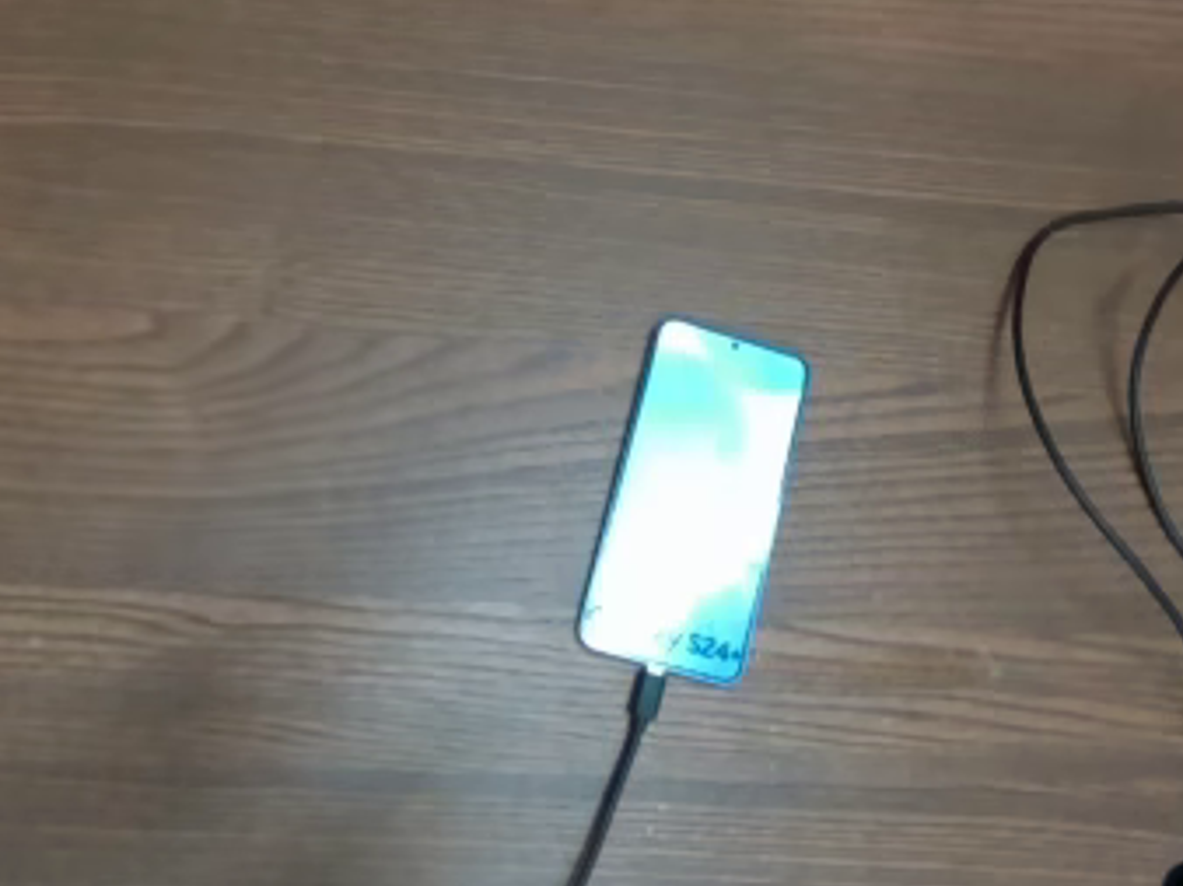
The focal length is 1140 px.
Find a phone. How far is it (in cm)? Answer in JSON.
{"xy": [673, 590], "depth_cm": 50.6}
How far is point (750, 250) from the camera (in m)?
0.549
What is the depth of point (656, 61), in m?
0.560
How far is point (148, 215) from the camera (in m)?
0.508
